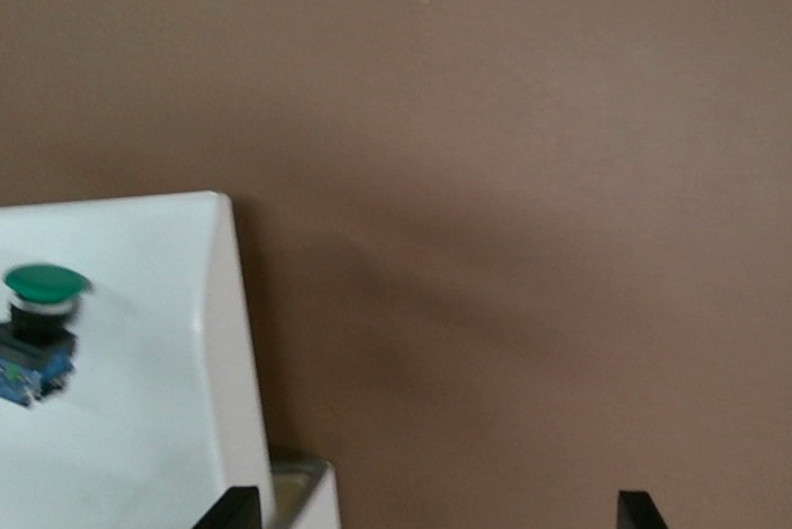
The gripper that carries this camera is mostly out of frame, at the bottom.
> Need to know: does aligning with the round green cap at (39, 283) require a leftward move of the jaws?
Yep.
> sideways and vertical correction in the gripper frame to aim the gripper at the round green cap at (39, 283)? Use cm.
24.5 left; 3.9 up
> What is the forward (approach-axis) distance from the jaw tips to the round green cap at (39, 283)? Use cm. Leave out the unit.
19.2
